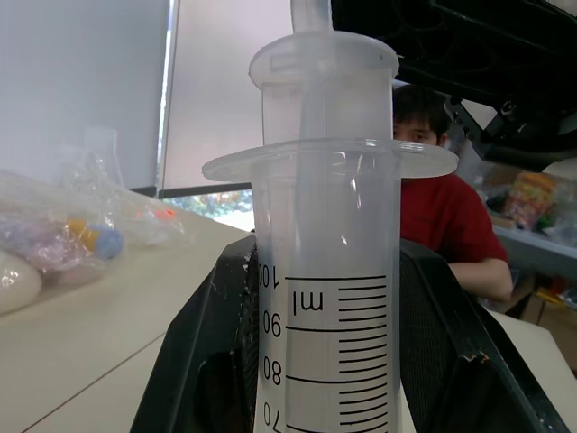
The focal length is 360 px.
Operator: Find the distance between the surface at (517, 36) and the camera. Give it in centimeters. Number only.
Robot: 7.5
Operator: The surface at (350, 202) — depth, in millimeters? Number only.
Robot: 76
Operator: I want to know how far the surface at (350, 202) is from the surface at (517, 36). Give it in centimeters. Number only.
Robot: 5.1
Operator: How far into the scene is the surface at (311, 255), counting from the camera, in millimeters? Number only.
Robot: 76
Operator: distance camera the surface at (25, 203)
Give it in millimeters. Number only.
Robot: 345
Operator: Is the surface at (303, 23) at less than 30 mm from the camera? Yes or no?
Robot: No
